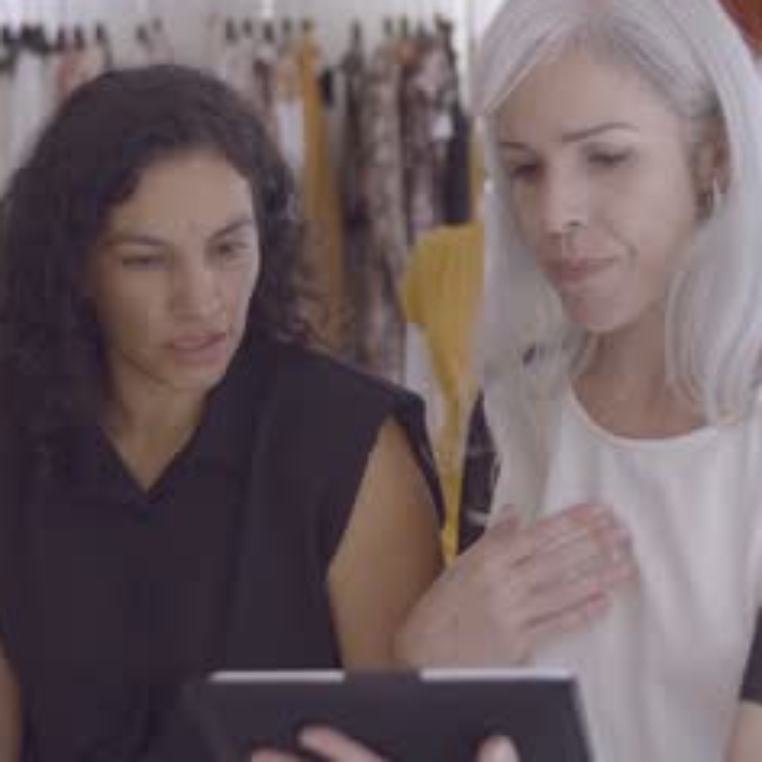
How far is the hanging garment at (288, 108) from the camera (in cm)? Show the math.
Opposite edges: (290, 42), (296, 174)
Real size ≈ 32.9 cm
Apparent size = sqrt((296 - 290)^2 + (174 - 42)^2) = 132 px
Focal length ≈ 1940 px
Distance = focal length * real size / apparent size = 1940 * 32.9 / 132 = 483.5 cm
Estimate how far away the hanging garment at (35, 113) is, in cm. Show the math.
Opposite edges: (27, 50), (15, 164)
Real size ≈ 28.2 cm
Apparent size = sqrt((27 - 15)^2 + (164 - 50)^2) = 115 px
Distance = focal length * real size / apparent size = 1940 * 28.2 / 115 = 475.7 cm
